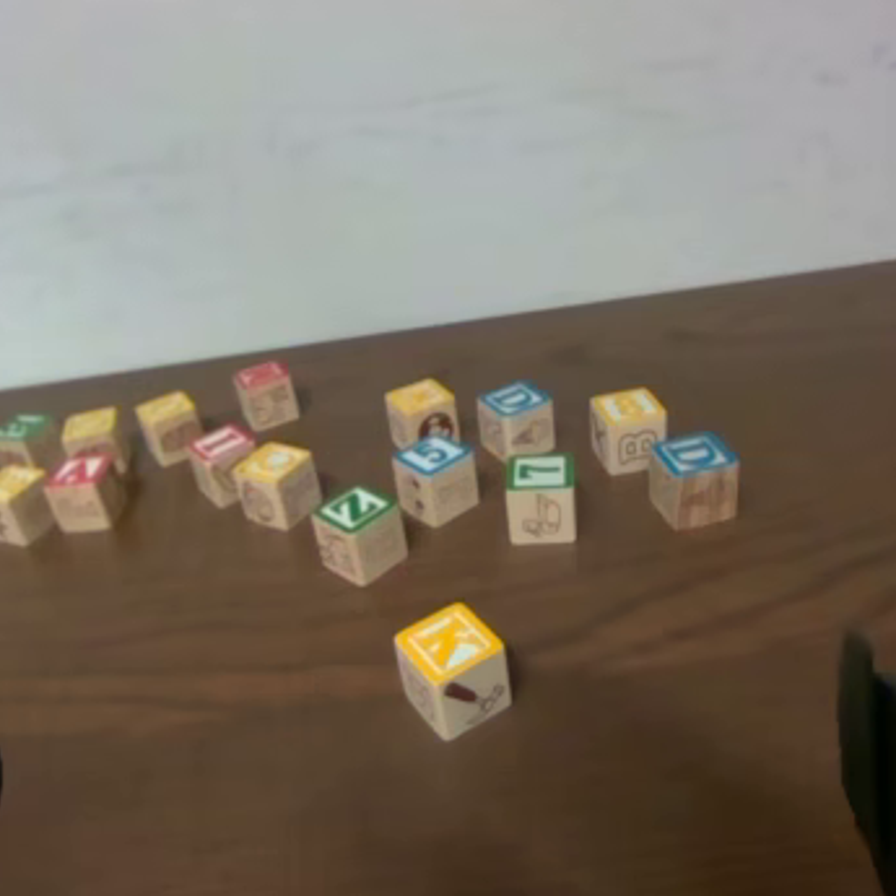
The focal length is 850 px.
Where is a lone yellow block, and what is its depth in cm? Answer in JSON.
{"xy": [453, 668], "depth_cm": 29.1}
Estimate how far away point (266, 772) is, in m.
0.30
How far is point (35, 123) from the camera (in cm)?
54.3
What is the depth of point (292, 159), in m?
0.56
